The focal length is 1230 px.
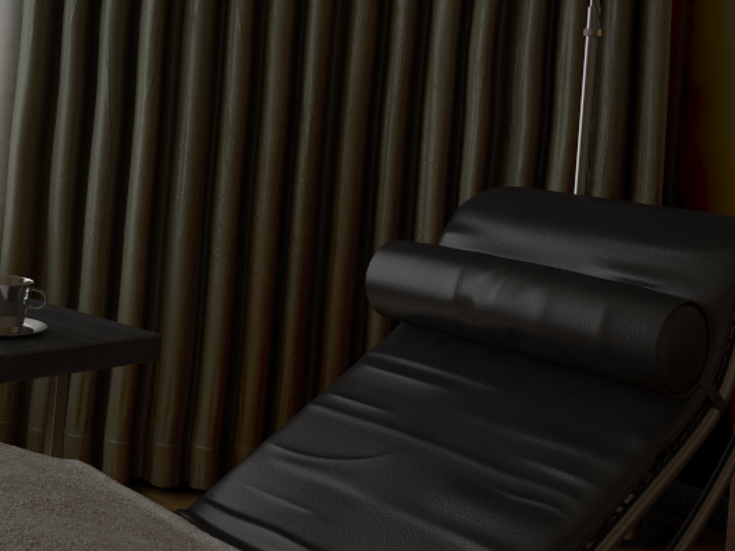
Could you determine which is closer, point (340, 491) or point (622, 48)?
point (340, 491)

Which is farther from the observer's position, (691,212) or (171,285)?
(171,285)

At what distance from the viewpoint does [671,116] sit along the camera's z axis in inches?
117

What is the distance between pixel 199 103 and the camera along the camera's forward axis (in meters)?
2.77

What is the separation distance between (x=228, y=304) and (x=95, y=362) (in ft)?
2.95

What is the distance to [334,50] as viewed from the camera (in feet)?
9.42

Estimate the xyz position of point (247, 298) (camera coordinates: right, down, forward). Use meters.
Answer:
(-0.28, 0.05, 2.88)

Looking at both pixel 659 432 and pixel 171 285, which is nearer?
pixel 659 432

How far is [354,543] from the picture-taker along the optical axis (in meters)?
1.68

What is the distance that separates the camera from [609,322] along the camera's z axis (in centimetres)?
170

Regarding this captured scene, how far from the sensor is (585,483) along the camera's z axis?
163 centimetres

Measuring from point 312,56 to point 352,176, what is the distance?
0.29 metres

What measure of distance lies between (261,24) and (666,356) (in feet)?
4.95

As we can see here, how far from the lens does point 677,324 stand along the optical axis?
1.66 meters

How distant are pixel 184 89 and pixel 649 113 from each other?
3.45 feet

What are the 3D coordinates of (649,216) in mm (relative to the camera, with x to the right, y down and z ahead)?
(433, -93, 1927)

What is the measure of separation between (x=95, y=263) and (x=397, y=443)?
4.02 ft

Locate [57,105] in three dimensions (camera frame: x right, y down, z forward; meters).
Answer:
(-0.72, -0.39, 2.82)

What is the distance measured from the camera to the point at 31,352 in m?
1.85

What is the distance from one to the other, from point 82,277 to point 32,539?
176cm

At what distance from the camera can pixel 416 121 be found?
2.91m

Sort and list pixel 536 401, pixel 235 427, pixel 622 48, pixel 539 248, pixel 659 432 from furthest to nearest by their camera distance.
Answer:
pixel 235 427 > pixel 622 48 > pixel 539 248 > pixel 536 401 > pixel 659 432

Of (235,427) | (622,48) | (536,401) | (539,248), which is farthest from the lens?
(235,427)
